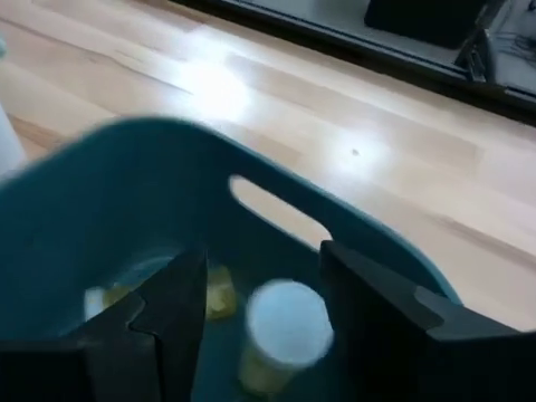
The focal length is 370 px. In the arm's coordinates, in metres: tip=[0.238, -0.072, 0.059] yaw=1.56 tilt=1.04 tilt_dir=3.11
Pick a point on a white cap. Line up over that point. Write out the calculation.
White cap: pixel (286, 327)
Spot straight below the gripper: (265, 289)
Offset right in the picture ~ 0.006 m
Offset up in the picture ~ -0.013 m
Picture right, in the arm's axes = (cos(yaw), sin(yaw)) = (cos(1.56), sin(1.56)) = (0.011, 1.000)
Picture up, in the arm's axes = (-sin(yaw), cos(yaw)) = (-1.000, 0.011)
Move = offset right * picture right + offset up * picture up = 0.006 * (0.011, 1.000) + (-0.013) * (-1.000, 0.011) = (0.013, 0.006) m
New position = tip + move = (0.238, -0.072) + (0.013, 0.006) = (0.251, -0.066) m
Distance to move = sqrt(0.013**2 + 0.006**2) = 0.014 m
Lined up already (within 0.02 m)? 0.014 < 0.02, so yes
